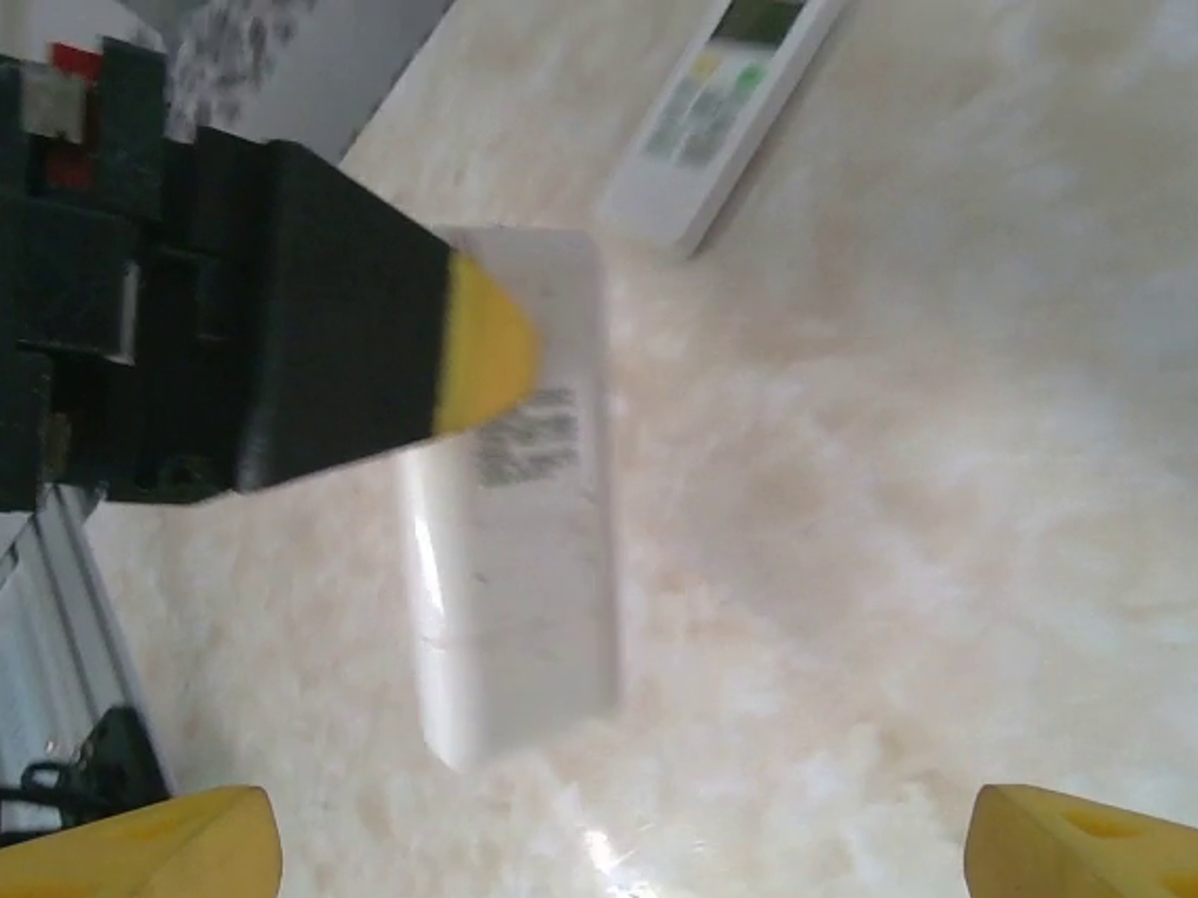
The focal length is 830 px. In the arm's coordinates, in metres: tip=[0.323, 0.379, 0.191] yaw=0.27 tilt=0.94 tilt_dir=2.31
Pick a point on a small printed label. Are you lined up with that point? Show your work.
Small printed label: pixel (519, 443)
Going straight down, the gripper lands at: (949, 821)
Offset right in the picture ~ -0.058 m
Offset up in the picture ~ 0.082 m
Picture right, in the arm's axes = (cos(yaw), sin(yaw)) = (cos(0.27), sin(0.27)) = (0.964, 0.267)
Picture up, in the arm's axes = (-sin(yaw), cos(yaw)) = (-0.267, 0.964)
Move = offset right * picture right + offset up * picture up = -0.058 * (0.964, 0.267) + 0.082 * (-0.267, 0.964) = (-0.078, 0.064) m
New position = tip + move = (0.323, 0.379) + (-0.078, 0.064) = (0.245, 0.443) m
Distance to move = sqrt((-0.078)**2 + 0.064**2) = 0.101 m
Lined up (within 0.02 m)? 0.101 >= 0.02, so no
